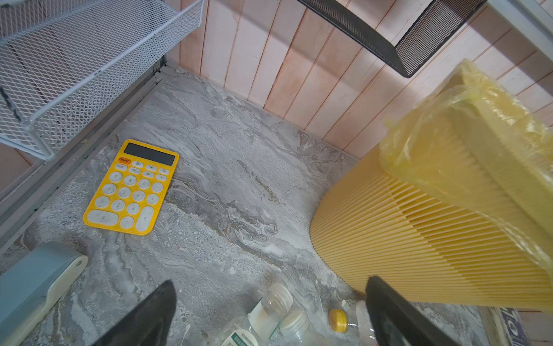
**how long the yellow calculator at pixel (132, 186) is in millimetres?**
139

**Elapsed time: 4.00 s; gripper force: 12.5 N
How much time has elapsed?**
4.00 s

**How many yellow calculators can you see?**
There is one yellow calculator.

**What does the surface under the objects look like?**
Grey, marble-patterned surface

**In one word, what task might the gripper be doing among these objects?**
Tidying

